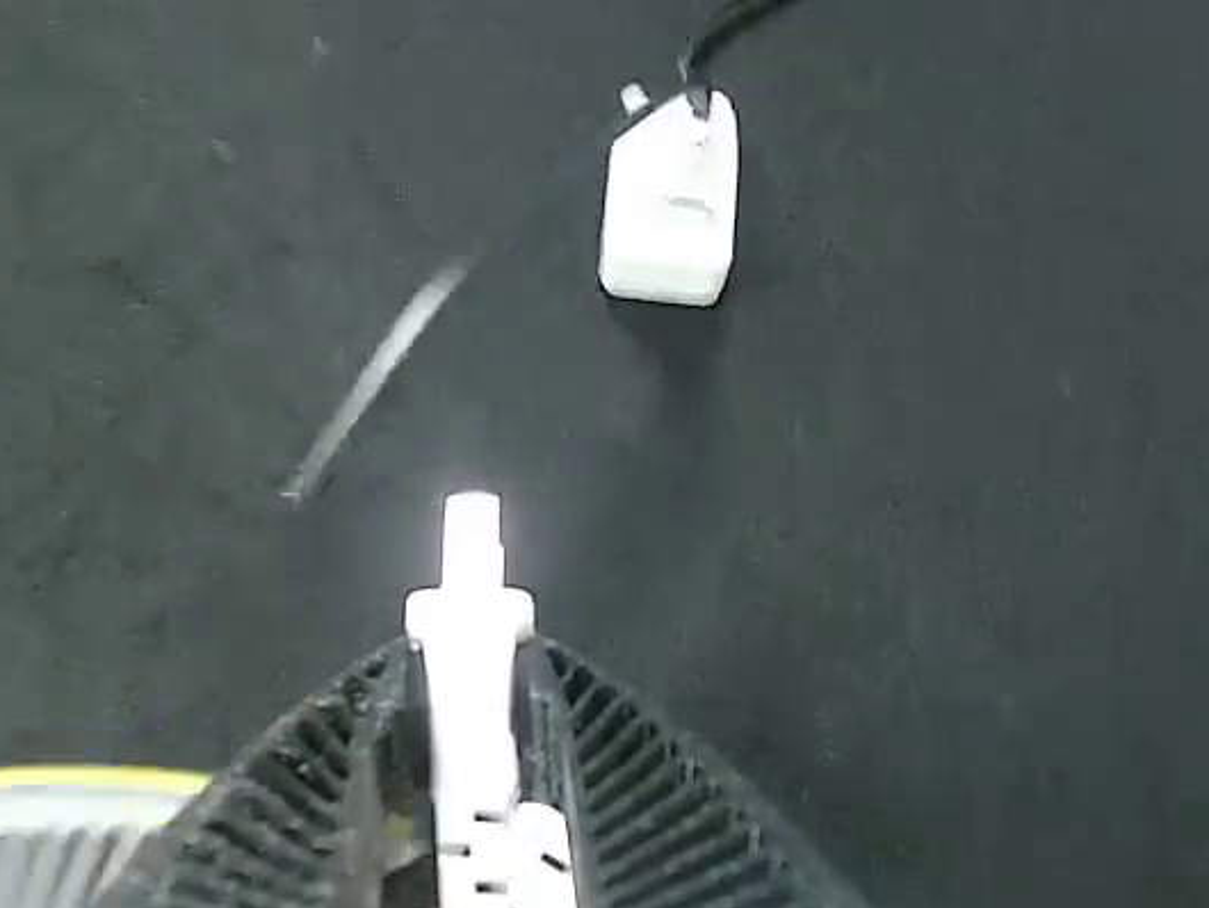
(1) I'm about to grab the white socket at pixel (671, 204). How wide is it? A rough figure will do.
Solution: Around 3 cm across.
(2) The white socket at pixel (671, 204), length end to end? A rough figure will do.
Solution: 5 cm, roughly.
